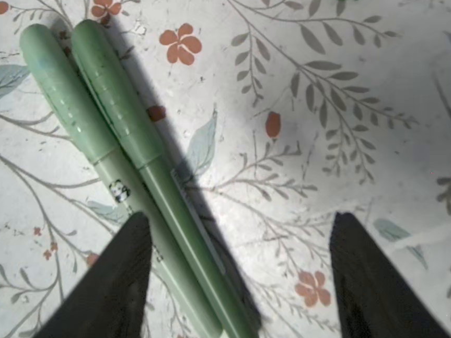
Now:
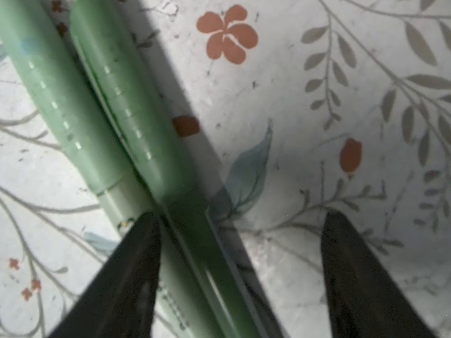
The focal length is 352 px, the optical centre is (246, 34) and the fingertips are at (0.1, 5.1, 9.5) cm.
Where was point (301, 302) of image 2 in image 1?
[249, 240]
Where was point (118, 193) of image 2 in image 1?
[108, 162]
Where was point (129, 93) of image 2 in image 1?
[112, 89]
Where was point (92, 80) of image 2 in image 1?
[88, 83]
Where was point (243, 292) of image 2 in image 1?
[205, 237]
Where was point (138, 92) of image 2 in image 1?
[120, 89]
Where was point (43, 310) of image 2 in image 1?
[60, 266]
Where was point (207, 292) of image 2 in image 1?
[176, 235]
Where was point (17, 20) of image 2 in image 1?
[36, 45]
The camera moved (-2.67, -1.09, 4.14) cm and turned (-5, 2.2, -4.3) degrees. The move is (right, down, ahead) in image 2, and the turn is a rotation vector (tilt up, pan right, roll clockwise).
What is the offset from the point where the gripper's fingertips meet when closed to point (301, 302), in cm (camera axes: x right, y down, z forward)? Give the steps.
In image 1: (249, 240)
Lens distortion: small
Without the rotation = (249, 240) rotated by (5, -2.2, 4.3) degrees = (222, 200)
Parallax in y = 200 − 302 = -102 px
Pixels from centre = 200 − 34 = 166 px
Depth = (focal length × move down − pixels from centre × move ahead) ÷ parallax = (352 × (-1.09) − 166 × 4.14) ÷ (-102) = (-383.68 − 687.24) ÷ (-102) = -1070.92 ÷ (-102) = 10.5 cm
Right of the camera ≈ 1.7 cm
Down from the camera ≈ 7.5 cm
From the fingertips = (right, down, depth) − fingertips = (1.7, 7.5, 10.5) − (0.1, 5.1, 9.5) = (1.6, 2.4, 1.0) cm
Would closing now pinch that exact spot? no
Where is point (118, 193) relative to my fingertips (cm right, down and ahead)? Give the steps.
In image 1: (108, 162)
Lens distortion: small
Without the rotation = (108, 162) rotated by (5, -2.2, 4.3) degrees = (88, 119)
Parallax in y = 119 − 193 = -74 px
Pixels from centre = 119 − 34 = 85 px
Depth = (focal length × move down − pixels from centre × move ahead) ÷ parallax = (352 × (-1.09) − 85 × 4.14) ÷ (-74) = (-383.68 − 351.9) ÷ (-74) = -735.58 ÷ (-74) = 9.9 cm
Right of the camera ≈ -3.6 cm
Down from the camera ≈ 4.2 cm
From the fingertips = (right, down, depth) − fingertips = (-3.6, 4.2, 9.9) − (0.1, 5.1, 9.5) = (-3.7, -0.9, 0.4) cm
Would closing now pinch that exact spot? maybe
